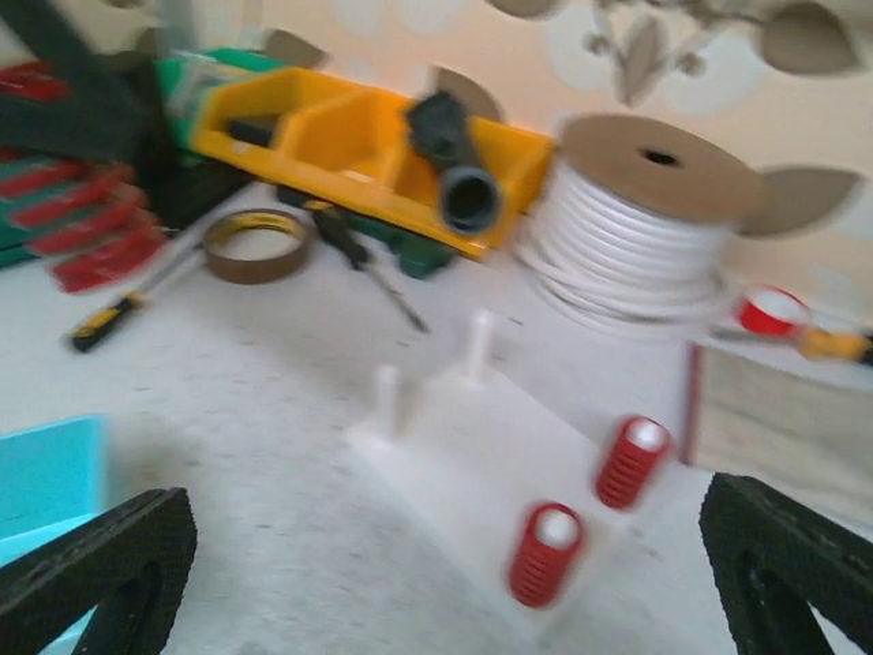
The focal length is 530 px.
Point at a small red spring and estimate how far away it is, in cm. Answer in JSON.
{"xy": [644, 442], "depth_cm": 27.7}
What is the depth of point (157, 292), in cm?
43.9
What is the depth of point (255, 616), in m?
0.26
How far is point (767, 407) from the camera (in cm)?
38.5
